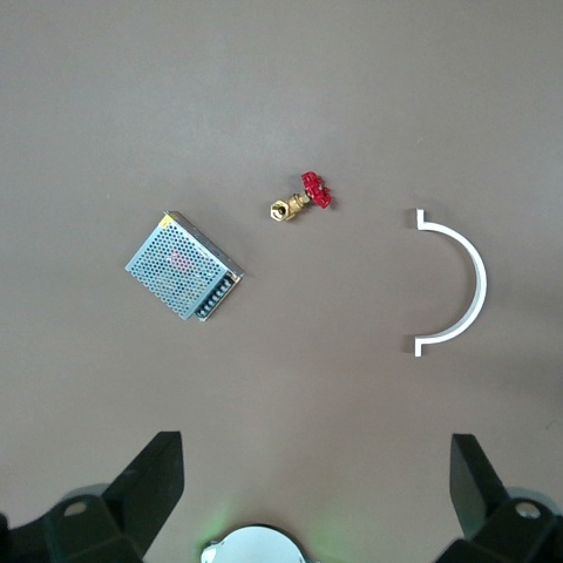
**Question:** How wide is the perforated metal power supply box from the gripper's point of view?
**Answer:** Roughly 12.9 centimetres.

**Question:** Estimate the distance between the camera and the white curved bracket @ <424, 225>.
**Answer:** Roughly 58.8 centimetres.

